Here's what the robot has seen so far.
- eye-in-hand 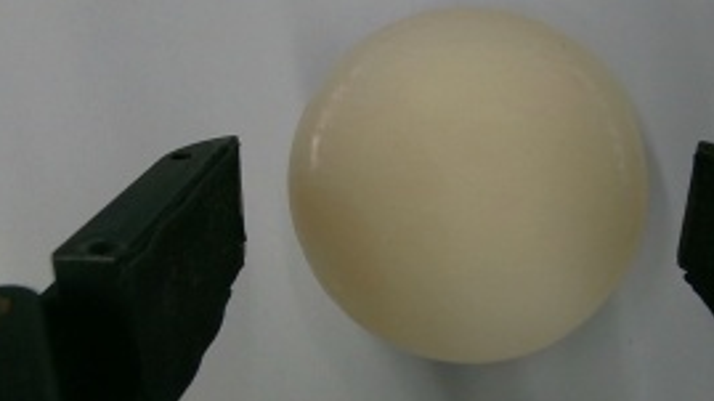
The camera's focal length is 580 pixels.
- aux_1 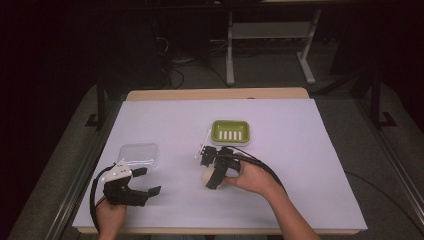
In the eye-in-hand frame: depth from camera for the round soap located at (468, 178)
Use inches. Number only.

3.9

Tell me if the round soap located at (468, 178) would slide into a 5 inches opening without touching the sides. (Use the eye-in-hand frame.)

Yes

